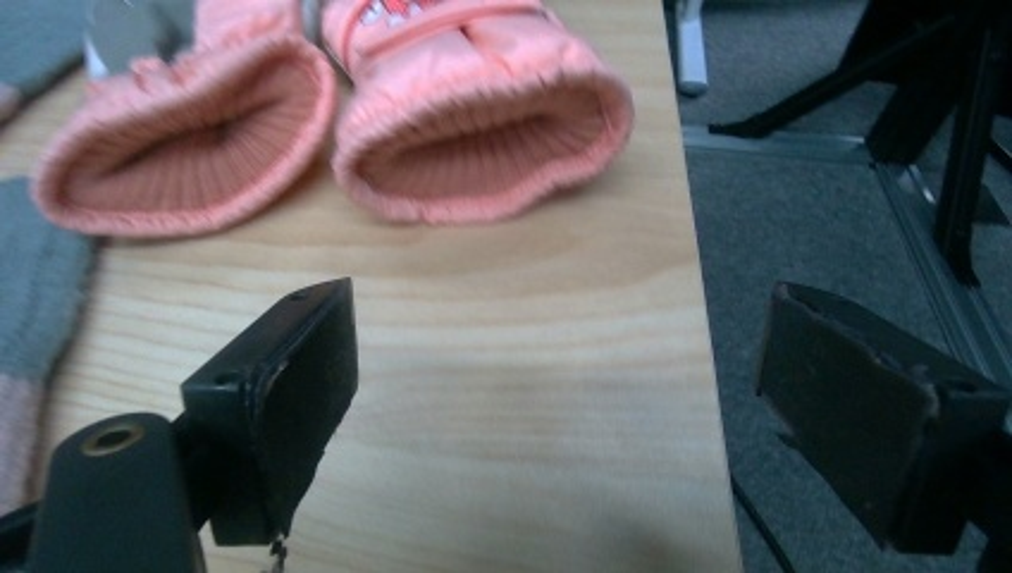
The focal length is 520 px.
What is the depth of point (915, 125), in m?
1.054
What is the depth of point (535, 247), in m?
0.183
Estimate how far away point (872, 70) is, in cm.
100.7
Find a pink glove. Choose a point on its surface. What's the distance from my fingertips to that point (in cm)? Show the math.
Where the fingertips would meet: at (546, 316), depth ≈ 11.2 cm
Pink glove: at (485, 120), depth ≈ 16.1 cm
Forward = object depth − fingertip depth = 16.1 − 11.2 = 4.9 cm
Right of the fingertips ≈ -1.5 cm
Down from the fingertips ≈ -5.8 cm
Straight-line distance = √(forward² + right² + down²) = √(4.9² + (-1.5)² + (-5.8)²) = 7.7 cm
